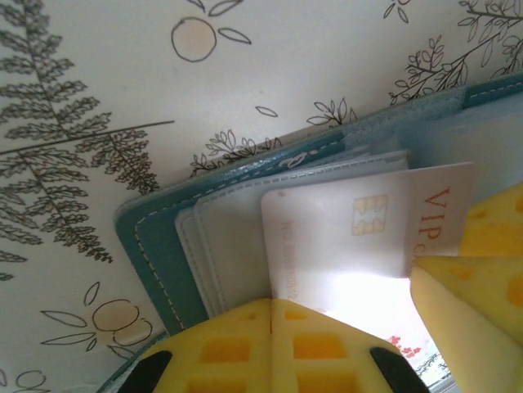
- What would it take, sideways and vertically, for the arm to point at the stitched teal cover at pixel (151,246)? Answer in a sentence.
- It needs 1.1 inches to the left and 1.2 inches up.
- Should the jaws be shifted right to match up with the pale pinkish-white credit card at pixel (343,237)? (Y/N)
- Y
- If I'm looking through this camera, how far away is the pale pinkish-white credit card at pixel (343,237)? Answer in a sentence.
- It's 3.3 inches away.
